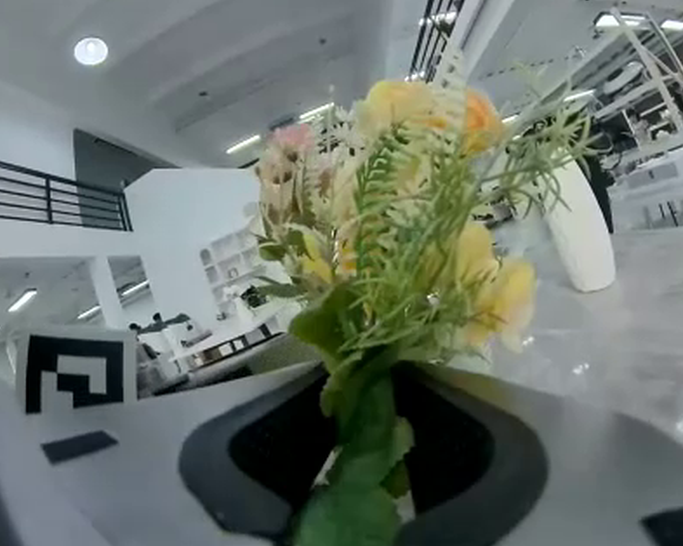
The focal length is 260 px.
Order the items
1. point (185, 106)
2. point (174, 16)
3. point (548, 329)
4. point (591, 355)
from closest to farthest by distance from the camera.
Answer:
point (591, 355) → point (548, 329) → point (174, 16) → point (185, 106)

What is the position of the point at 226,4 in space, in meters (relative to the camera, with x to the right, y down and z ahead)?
(-2.308, -4.789, 3.187)

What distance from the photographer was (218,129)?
658.6cm

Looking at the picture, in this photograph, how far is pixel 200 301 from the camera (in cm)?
392.8

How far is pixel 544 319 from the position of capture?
319mm

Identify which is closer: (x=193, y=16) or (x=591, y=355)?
(x=591, y=355)

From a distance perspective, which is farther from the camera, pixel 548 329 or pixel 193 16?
pixel 193 16

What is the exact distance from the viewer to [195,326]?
3.971m

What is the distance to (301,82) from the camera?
6.025 metres

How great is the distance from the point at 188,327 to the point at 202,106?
533.6 centimetres

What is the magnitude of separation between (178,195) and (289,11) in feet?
14.143

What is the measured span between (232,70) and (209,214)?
3.903 metres

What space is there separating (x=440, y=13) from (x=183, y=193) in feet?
15.678

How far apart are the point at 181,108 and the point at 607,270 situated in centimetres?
767.3

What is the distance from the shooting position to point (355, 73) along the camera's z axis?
20.817 ft

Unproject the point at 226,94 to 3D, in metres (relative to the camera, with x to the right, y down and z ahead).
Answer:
(-3.038, -4.373, 5.509)

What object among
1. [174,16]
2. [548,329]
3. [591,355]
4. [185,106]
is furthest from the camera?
[185,106]

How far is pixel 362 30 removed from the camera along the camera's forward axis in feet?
14.981

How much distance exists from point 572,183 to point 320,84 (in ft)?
26.441

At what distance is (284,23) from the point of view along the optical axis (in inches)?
159.35

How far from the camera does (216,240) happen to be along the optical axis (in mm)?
3844

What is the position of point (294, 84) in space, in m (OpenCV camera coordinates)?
(-1.403, -5.064, 6.029)

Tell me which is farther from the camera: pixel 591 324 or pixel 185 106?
pixel 185 106
